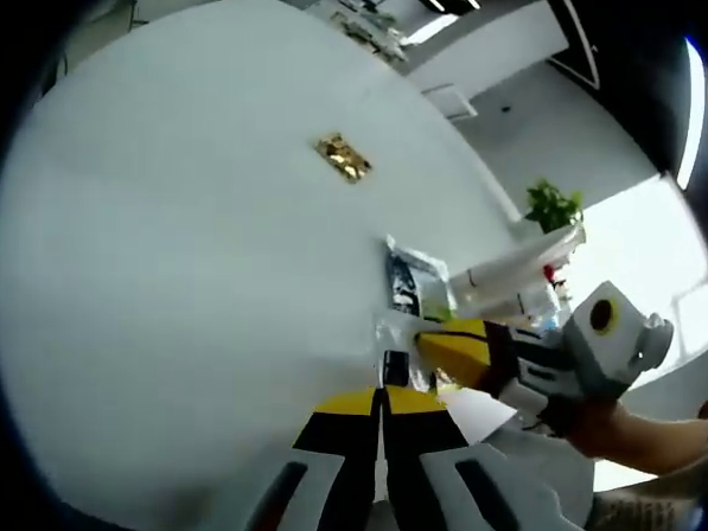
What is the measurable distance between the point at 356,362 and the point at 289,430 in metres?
0.070

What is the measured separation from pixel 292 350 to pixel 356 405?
0.067 metres

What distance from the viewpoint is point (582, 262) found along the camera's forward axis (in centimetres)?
154.3

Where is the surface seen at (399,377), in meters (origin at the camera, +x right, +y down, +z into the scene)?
(0.023, 0.058, 0.121)

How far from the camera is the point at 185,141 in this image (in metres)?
0.143

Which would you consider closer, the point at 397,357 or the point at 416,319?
the point at 397,357

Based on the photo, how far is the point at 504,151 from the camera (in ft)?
7.372

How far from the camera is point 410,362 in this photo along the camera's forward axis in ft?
0.469

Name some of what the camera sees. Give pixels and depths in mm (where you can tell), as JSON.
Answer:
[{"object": "clear bottle", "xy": [395, 365]}, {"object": "potted plant", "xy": [552, 205], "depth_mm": 779}]

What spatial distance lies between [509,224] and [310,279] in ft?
3.343

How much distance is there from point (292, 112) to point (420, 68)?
8.208 ft

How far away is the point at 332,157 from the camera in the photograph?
0.819ft

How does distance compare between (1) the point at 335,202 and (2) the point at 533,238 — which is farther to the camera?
(2) the point at 533,238

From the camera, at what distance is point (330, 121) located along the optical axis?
281mm

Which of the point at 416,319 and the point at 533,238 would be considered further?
the point at 533,238

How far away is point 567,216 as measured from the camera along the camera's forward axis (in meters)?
0.751

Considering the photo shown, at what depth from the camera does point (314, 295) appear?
0.171 m

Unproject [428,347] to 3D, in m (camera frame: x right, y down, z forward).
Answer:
(0.046, 0.051, 0.145)
